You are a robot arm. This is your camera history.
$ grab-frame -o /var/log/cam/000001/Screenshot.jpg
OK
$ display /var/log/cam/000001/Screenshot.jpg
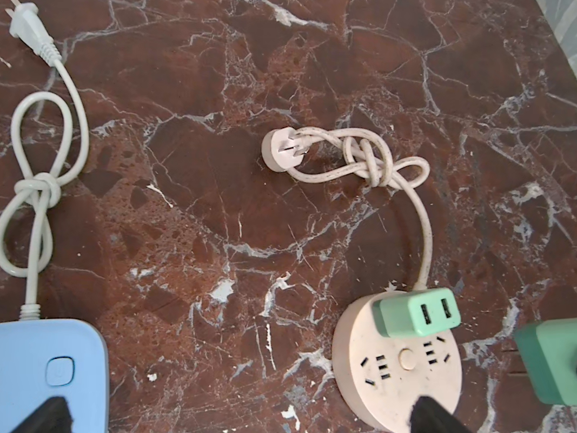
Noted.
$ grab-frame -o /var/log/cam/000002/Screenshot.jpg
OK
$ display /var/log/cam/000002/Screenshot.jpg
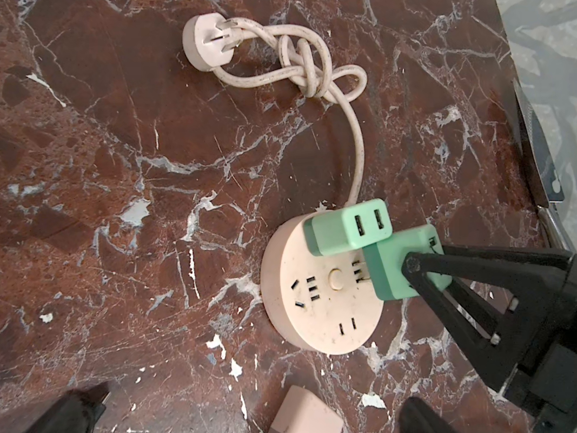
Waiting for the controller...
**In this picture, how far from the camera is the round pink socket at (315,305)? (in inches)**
I'd say 10.6 in.

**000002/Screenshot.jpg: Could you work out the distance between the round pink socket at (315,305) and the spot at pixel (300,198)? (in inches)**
They're about 3.4 in apart.

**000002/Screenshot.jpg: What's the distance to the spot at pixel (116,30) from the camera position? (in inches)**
9.6 in.

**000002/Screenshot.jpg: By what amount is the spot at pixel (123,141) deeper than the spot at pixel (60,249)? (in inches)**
1.2 in, approximately.

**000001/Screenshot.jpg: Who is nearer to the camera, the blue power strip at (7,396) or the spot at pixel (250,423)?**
That would be the blue power strip at (7,396).

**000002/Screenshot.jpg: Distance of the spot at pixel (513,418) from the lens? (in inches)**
16.7 in, roughly.

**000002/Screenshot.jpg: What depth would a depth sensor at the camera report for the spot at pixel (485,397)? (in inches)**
The depth is 15.9 in.

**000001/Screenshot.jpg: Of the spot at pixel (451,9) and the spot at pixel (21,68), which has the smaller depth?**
the spot at pixel (21,68)

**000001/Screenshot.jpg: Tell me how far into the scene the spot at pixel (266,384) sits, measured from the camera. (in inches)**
11.1 in from the camera.

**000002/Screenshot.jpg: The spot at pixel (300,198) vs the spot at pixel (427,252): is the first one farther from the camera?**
Yes.

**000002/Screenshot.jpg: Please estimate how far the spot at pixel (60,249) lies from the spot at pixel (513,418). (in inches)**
18.5 in

